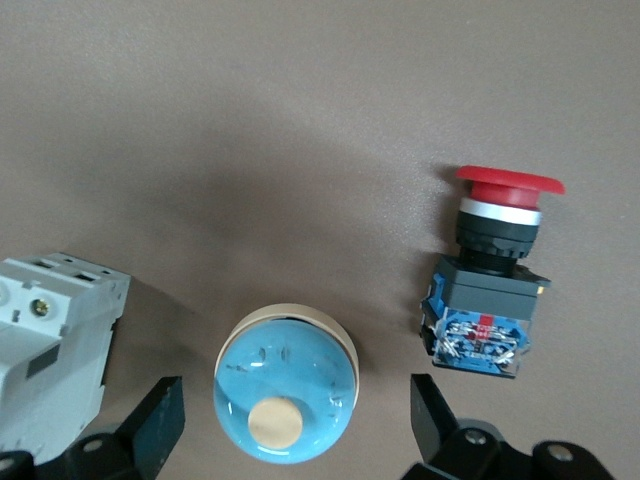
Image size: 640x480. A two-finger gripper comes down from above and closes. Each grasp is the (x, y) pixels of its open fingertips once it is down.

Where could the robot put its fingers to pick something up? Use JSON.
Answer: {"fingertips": [[382, 261], [575, 273]]}

